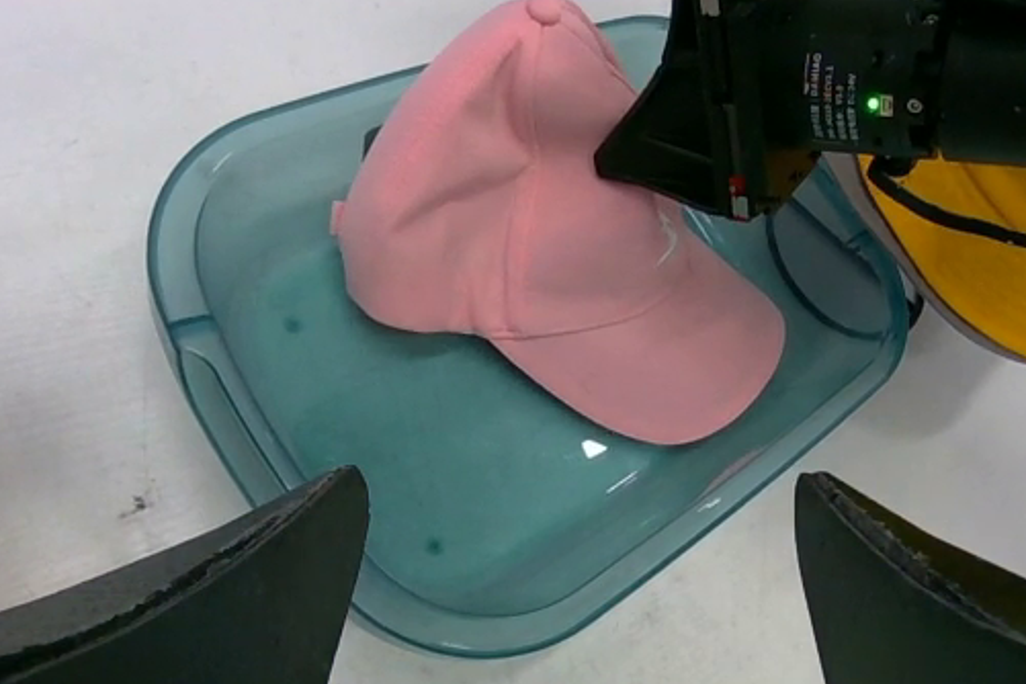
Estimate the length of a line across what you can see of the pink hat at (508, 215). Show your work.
Actual span ≈ 21.4 cm
Edges: (420, 76), (654, 444)
Span in pixels = sqrt((654 - 420)^2 + (444 - 76)^2) = 436 px
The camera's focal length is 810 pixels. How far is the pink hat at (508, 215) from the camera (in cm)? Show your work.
Distance from the camera = focal length * actual span / span in pixels = 810 * 21.4 / 436 = 39.8 cm
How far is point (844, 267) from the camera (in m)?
0.541
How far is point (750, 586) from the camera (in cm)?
44.9
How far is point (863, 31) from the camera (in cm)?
26.0
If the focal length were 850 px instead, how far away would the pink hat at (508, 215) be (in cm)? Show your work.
Distance from the camera = focal length * actual span / span in pixels = 850 * 21.4 / 436 = 41.7 cm
